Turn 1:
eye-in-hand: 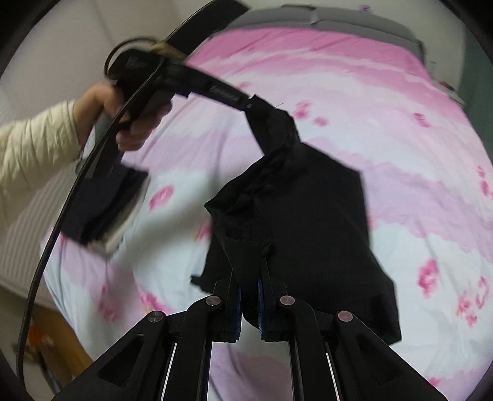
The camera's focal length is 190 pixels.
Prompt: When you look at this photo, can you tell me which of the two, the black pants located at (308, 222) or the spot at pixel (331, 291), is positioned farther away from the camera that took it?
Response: The black pants located at (308, 222).

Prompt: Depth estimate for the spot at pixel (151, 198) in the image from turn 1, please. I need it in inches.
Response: 15.8 inches.

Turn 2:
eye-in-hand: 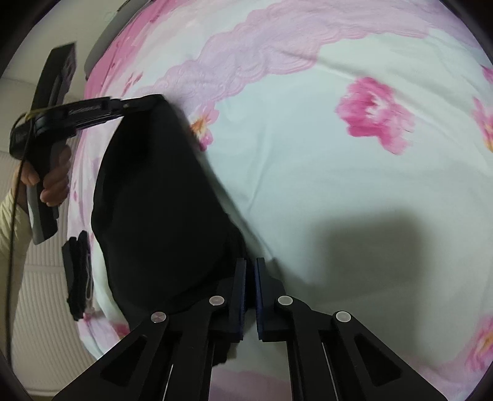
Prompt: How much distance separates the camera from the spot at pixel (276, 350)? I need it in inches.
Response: 4.9 inches.

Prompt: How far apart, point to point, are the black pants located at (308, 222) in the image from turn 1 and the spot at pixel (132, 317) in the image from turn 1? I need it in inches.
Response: 14.7 inches.

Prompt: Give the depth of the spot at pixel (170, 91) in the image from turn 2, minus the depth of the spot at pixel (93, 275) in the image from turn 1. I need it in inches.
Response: -6.1 inches.

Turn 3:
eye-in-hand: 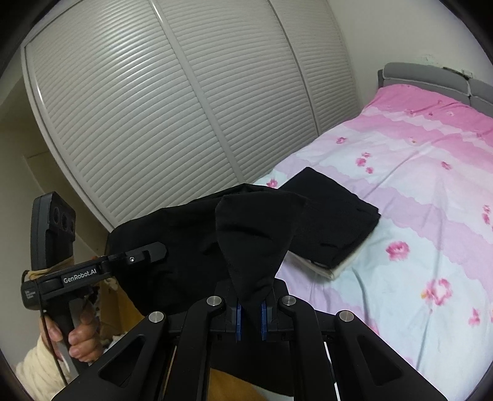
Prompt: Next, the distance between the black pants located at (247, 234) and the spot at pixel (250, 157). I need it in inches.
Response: 52.1 inches.

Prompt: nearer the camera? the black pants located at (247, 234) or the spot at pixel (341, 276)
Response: The black pants located at (247, 234).

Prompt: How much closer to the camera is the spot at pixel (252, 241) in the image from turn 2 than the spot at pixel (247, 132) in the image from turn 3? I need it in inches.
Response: 43.5 inches.

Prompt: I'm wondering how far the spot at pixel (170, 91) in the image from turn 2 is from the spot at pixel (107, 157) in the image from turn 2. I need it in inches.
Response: 4.9 inches.

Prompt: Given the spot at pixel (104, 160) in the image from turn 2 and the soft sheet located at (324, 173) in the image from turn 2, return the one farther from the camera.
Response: The spot at pixel (104, 160) in the image from turn 2.

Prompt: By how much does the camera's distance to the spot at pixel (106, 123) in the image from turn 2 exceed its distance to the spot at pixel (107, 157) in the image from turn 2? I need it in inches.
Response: 5.5 inches.

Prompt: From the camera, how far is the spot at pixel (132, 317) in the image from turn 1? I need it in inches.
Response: 11.4 inches.

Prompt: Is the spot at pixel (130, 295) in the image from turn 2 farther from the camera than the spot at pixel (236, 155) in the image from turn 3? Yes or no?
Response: No.

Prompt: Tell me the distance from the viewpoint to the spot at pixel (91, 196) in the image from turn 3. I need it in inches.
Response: 32.6 inches.

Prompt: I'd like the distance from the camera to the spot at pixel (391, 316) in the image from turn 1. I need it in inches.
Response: 5.4 inches.

